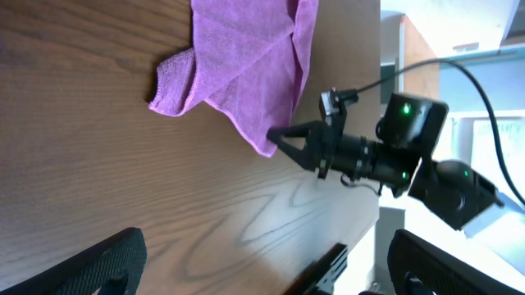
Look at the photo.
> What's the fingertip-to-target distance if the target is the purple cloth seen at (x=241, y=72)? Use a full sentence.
The Euclidean distance from the gripper fingertips to the purple cloth seen at (x=241, y=72) is 30.9 centimetres.
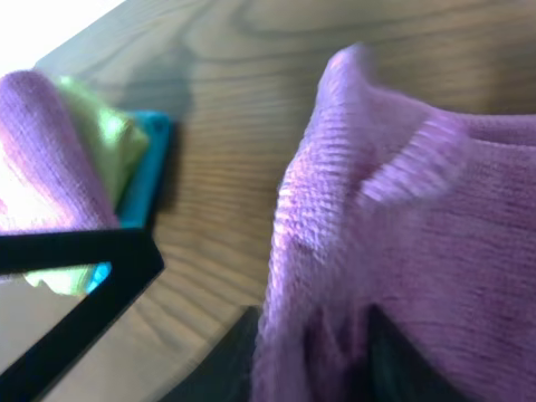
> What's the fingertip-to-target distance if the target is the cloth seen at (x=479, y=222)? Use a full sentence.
The Euclidean distance from the gripper fingertips to the cloth seen at (x=479, y=222) is 7.6 centimetres.
